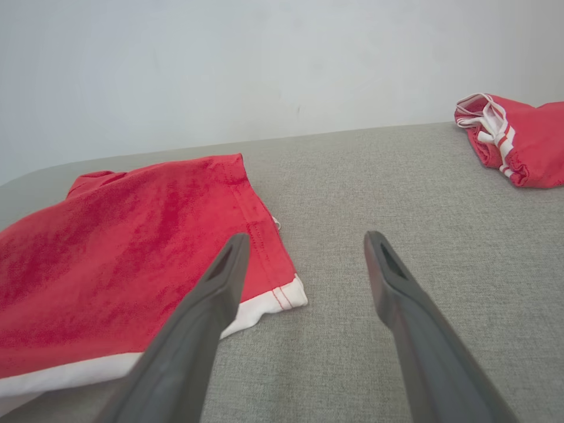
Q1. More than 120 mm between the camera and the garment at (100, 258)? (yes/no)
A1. Yes.

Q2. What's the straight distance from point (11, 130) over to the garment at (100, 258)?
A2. 806 mm.

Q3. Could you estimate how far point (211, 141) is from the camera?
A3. 686 mm.

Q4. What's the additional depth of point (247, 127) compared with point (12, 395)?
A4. 488 mm.

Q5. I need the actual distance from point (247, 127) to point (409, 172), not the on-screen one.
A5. 444 mm.

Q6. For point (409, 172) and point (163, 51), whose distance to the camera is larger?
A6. Point (163, 51).

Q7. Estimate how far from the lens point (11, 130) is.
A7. 780 mm.

